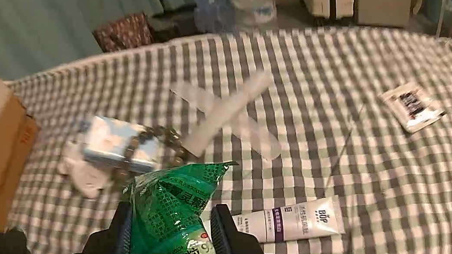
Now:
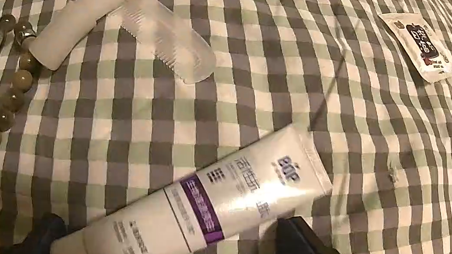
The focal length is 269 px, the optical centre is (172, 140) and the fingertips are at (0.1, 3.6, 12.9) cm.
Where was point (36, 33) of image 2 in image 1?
[181, 136]
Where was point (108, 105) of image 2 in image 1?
[230, 174]
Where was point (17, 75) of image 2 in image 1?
[173, 159]
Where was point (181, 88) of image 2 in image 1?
[265, 163]
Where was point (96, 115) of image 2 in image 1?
[224, 179]
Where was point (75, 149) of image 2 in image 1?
[215, 195]
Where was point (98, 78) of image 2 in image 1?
[223, 161]
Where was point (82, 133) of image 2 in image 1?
[218, 187]
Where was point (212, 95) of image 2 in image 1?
[280, 164]
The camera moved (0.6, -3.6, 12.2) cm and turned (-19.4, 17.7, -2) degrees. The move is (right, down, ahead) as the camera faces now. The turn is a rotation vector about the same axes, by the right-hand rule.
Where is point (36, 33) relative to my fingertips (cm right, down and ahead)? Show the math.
Match in image 1: (181, 136)
Lens distortion: too large to triangulate
Depth ≈ 13.5 cm
Right of the camera ≈ -8.1 cm
Down from the camera ≈ -6.4 cm
Offset = (right, down, depth) - fingertips = (-8.1, -6.4, 13.5) - (0.1, 3.6, 12.9) = (-8.2, -10.0, 0.6) cm
Would the fingertips close on that exact spot? no
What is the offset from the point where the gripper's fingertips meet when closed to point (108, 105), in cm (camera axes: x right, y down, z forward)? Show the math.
Match in image 1: (230, 174)
Lens distortion: small
Corrected for the turn = (230, 174) rotated by (19.4, -17.7, 2) degrees = (146, 82)
Parallax in x = 146 - 108 = 38 px
Pixels from centre = 146 - 172 = -26 px
Depth = (focal length × move right - pixels from centre × move ahead) / parallax = (269 × 0.6 - (-26) × 12.2) / 38 = (161.4 - (-317.2)) / 38 = 478.6 / 38 = 12.6 cm
Right of the camera = (x - centre x) × depth / focal length = (108 - 172) × 12.6 / 269 = -3.0 cm
Down from the camera = (y - centre y) × depth / focal length = (105 - 140) × 12.6 / 269 = -1.6 cm
Offset = (right, down, depth) - fingertips = (-3.0, -1.6, 12.6) - (0.1, 3.6, 12.9) = (-3.1, -5.2, -0.3) cm
Would the fingertips close on that exact spot? no
